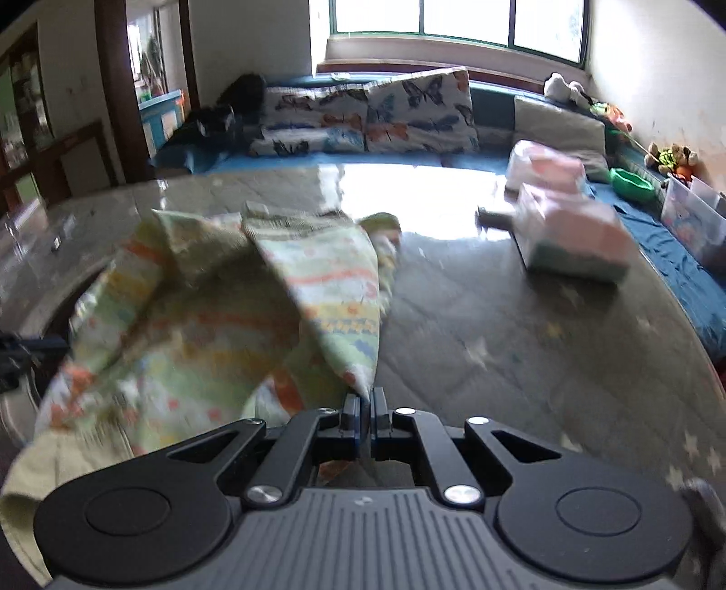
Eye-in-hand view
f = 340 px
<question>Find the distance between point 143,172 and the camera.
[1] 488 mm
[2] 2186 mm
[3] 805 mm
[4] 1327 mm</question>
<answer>2</answer>
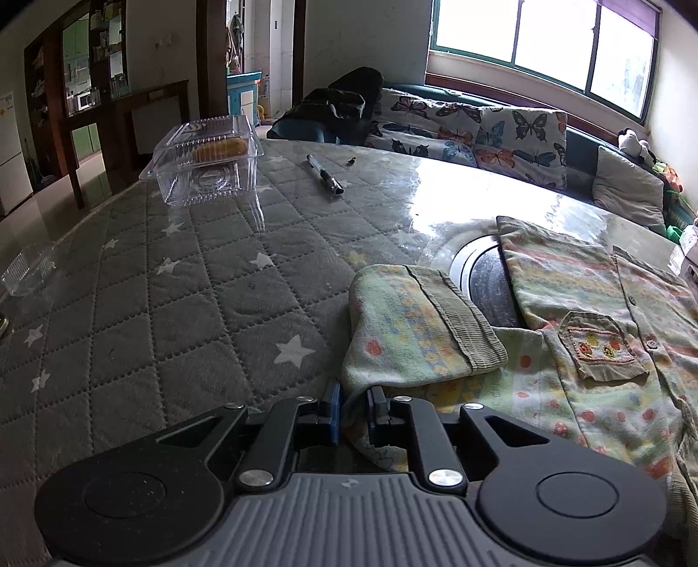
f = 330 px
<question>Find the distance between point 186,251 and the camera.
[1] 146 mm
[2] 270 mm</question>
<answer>2</answer>
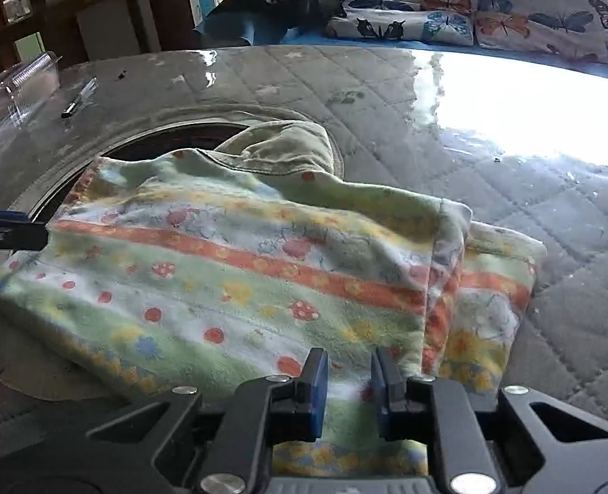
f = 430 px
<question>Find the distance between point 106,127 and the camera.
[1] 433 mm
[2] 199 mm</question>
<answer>1</answer>
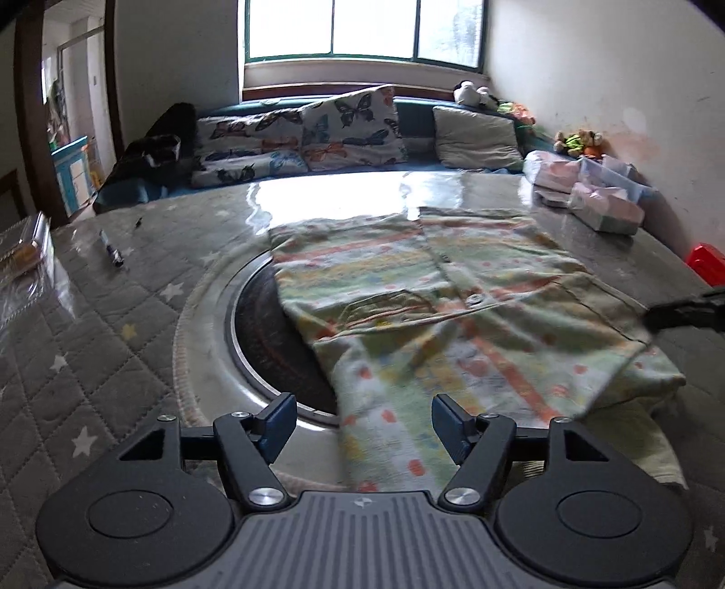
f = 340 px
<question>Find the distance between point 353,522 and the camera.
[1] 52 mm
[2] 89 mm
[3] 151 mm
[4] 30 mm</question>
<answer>1</answer>
